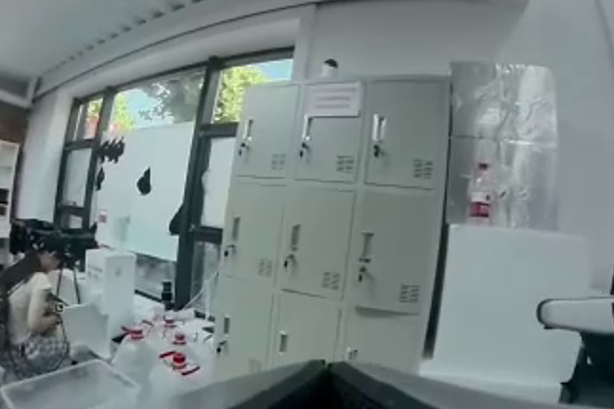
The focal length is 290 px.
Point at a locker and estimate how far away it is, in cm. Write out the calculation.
Pixel: (318, 215)
Endpoints: (308, 293), (321, 187)
Span in pixels = √((321 − 308)² + (293 − 187)²) = 107 px
Physical span ≈ 41.9 cm
Distance from the camera = focal length × physical span / span in pixels = 290 × 41.9 / 107 = 113.6 cm
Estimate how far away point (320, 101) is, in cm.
112.1
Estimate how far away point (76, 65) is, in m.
2.491
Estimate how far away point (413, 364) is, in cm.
96.9
